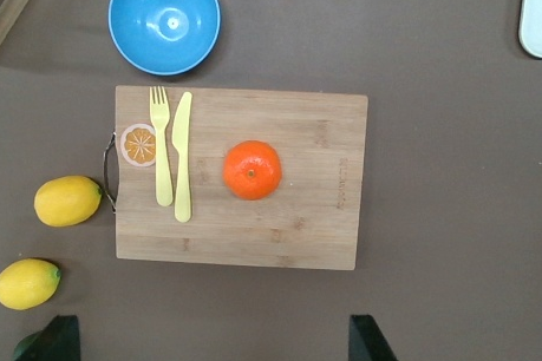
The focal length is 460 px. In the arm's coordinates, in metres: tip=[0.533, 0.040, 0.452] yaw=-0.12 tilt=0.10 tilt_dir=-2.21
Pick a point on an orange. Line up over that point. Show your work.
Orange: pixel (253, 171)
Spot straight below the gripper: (252, 144)
Offset right in the image ≈ 0.001 m
Offset up in the image ≈ -0.028 m
Image right, in the arm's axes = (cos(yaw), sin(yaw)) = (cos(-0.12), sin(-0.12)) = (0.993, -0.120)
Image up, in the arm's axes = (-sin(yaw), cos(yaw)) = (0.120, 0.993)
Move = offset right × image right + offset up × image up = 0.001 × (0.993, -0.120) + (-0.028) × (0.120, 0.993) = (-0.002, -0.028) m
New position = tip + move = (0.533, 0.040) + (-0.002, -0.028) = (0.531, 0.012) m
Distance to move = √((-0.002)² + (-0.028)²) = 0.028 m
Lined up already (within 0.02 m)? 0.028 ≥ 0.02, so no
